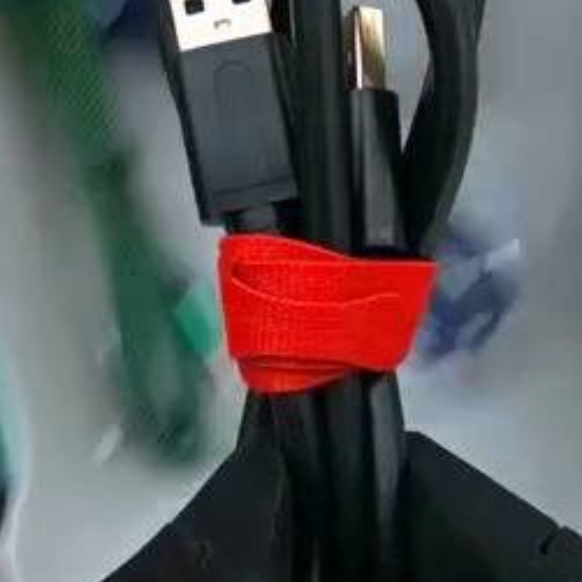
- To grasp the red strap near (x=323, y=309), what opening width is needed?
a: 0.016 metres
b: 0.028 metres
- a
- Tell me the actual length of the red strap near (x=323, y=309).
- 0.023 metres
